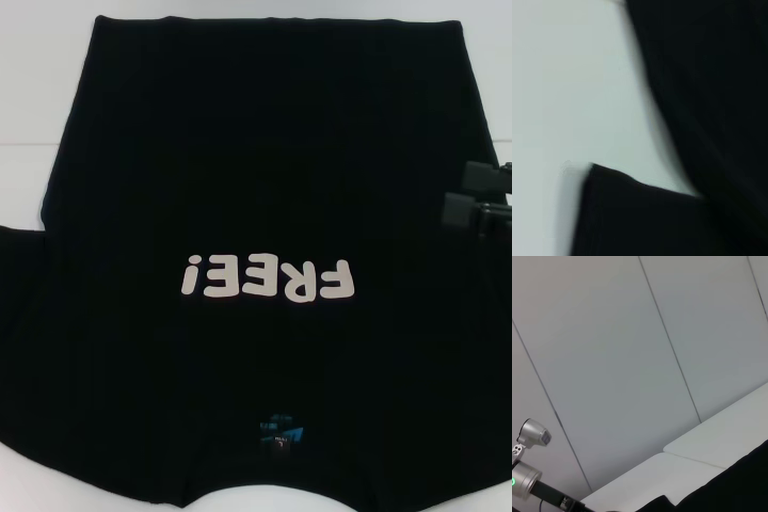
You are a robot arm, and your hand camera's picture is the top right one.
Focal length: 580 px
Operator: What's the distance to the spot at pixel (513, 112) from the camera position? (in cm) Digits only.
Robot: 27.3
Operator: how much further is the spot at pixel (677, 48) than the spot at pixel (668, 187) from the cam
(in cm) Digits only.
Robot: 7.1
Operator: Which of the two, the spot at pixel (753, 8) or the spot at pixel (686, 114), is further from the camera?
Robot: spot at pixel (753, 8)
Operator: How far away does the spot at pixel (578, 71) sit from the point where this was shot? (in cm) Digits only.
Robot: 31.2
